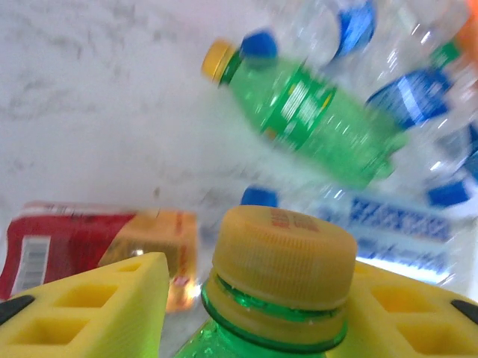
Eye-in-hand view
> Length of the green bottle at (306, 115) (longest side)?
15.6 cm.
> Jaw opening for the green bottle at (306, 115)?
5.3 cm.
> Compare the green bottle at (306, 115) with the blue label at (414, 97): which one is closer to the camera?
The green bottle.
